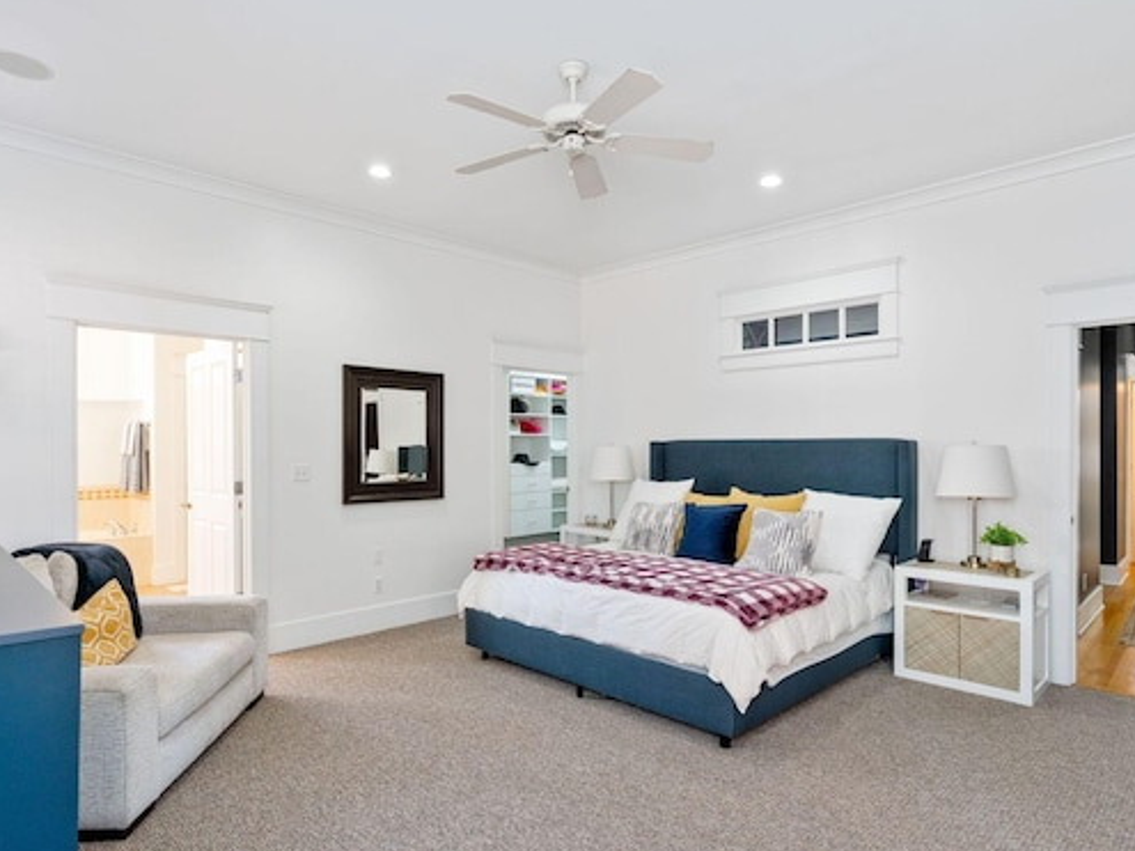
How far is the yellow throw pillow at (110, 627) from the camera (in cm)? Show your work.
Edges: (110, 580), (110, 665)
Real size ~ 37.1 cm
Size in pixels = 665 - 580 = 85 px
Focal length ~ 720 px
Depth = focal length * real size / size in pixels = 720 * 37.1 / 85 = 314.3 cm
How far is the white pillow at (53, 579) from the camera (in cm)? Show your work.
Edges: (19, 555), (73, 606)
Real size ~ 33.4 cm
Size in pixels = sqrt((73 - 19)**2 + (606 - 555)**2) = 74 px
Depth = focal length * real size / size in pixels = 720 * 33.4 / 74 = 325.0 cm
